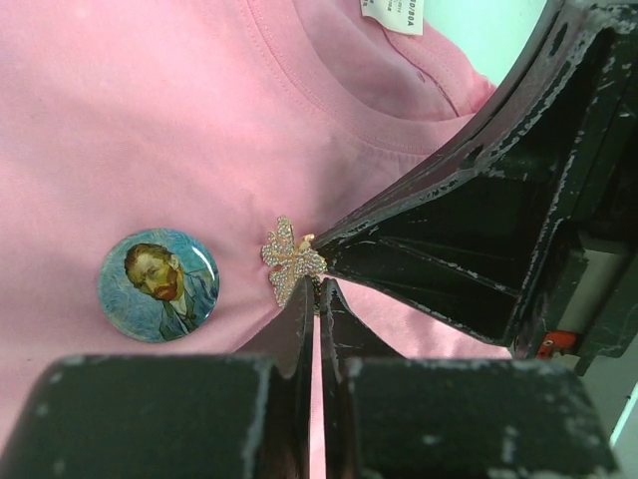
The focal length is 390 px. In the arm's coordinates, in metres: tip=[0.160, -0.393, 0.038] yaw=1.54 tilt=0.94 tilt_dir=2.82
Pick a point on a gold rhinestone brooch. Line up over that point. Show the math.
Gold rhinestone brooch: pixel (289, 257)
Spot straight below the gripper: (298, 283)
Error right in the image ≈ -0.006 m
Error up in the image ≈ 0.012 m
Image right, in the arm's axes = (cos(yaw), sin(yaw)) = (cos(1.54), sin(1.54)) = (0.031, 1.000)
Image up, in the arm's axes = (-sin(yaw), cos(yaw)) = (-1.000, 0.031)
Move = error right × image right + error up × image up = -0.006 × (0.031, 1.000) + 0.012 × (-1.000, 0.031) = (-0.012, -0.006) m
Target = tip + move = (0.160, -0.393) + (-0.012, -0.006) = (0.148, -0.399) m
Distance to move = √((-0.012)² + (-0.006)²) = 0.013 m
Lined up before the move (within 0.02 m)? 0.013 < 0.02, so yes
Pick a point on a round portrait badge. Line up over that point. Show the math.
Round portrait badge: pixel (158, 284)
Spot straight below the gripper: (298, 283)
Error right in the image ≈ -0.057 m
Error up in the image ≈ 0.002 m
Image right, in the arm's axes = (cos(yaw), sin(yaw)) = (cos(1.54), sin(1.54)) = (0.031, 1.000)
Image up, in the arm's axes = (-sin(yaw), cos(yaw)) = (-1.000, 0.031)
Move = error right × image right + error up × image up = -0.057 × (0.031, 1.000) + 0.002 × (-1.000, 0.031) = (-0.004, -0.057) m
Target = tip + move = (0.160, -0.393) + (-0.004, -0.057) = (0.156, -0.450) m
Distance to move = √((-0.004)² + (-0.057)²) = 0.057 m
Lined up before the move (within 0.02 m)? 0.057 ≥ 0.02, so no
